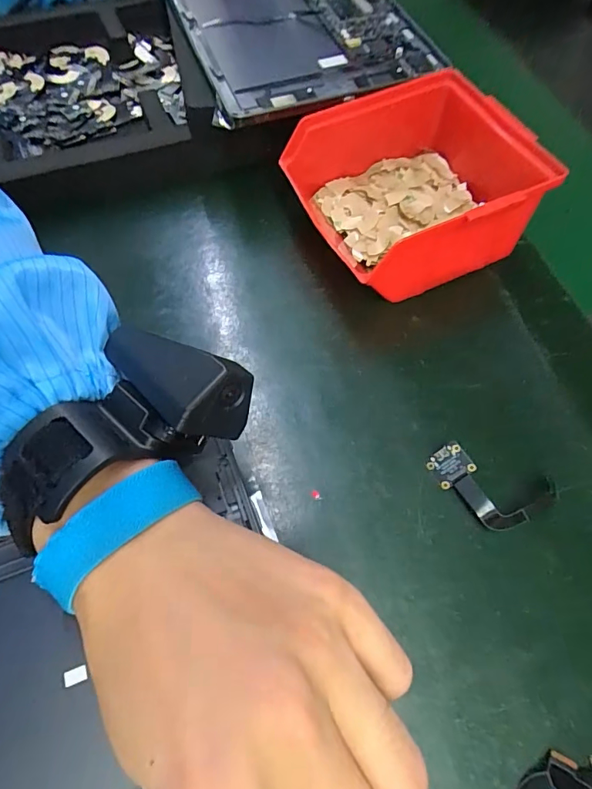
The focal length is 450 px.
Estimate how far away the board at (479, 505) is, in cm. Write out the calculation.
Opposite edges: (429, 457), (550, 505)
True size ≈ 6.8 cm
Size in pixels = √((550 - 429)² + (505 - 457)²) = 130 px
Distance from the camera = focal length × true size / size in pixels = 450 × 6.8 / 130 = 23.5 cm
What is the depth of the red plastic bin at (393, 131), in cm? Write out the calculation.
Opposite edges: (346, 102), (497, 262)
True size ≈ 14.2 cm
Size in pixels = √((497 - 346)² + (262 - 102)²) = 220 px
Distance from the camera = focal length × true size / size in pixels = 450 × 14.2 / 220 = 29.0 cm
